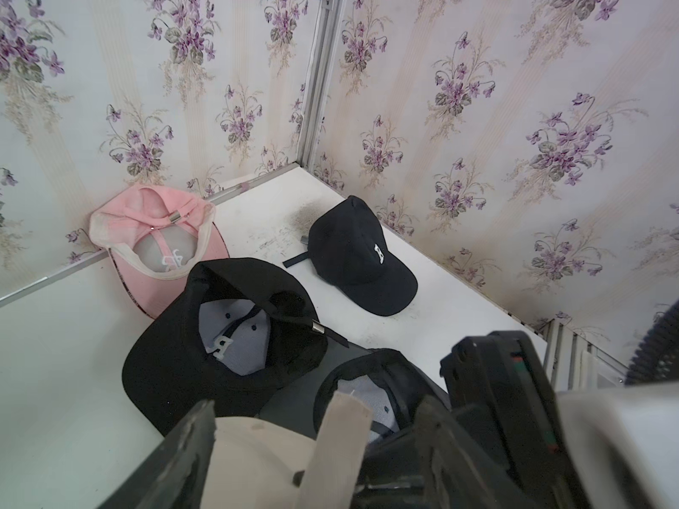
Seen from the camera, the black cap located at <355, 264> lies at a depth of 534 mm.
Horizontally, the black cap located at <355, 264> is offset from the gripper to the right.
